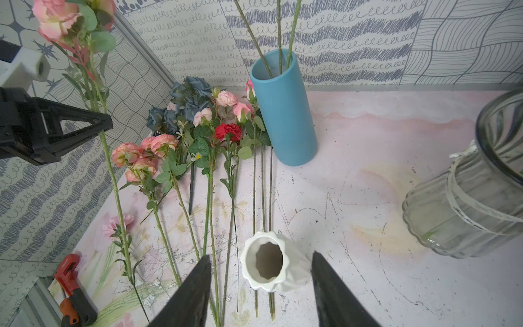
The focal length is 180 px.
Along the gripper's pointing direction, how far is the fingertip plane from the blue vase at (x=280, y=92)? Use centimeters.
21.4 centimeters

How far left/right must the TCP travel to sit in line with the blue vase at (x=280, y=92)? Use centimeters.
2.9 centimeters right

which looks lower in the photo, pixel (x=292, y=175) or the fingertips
the fingertips

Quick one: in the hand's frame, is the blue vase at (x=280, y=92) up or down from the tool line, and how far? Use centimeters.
5.1 centimeters up

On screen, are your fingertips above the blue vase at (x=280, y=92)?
no

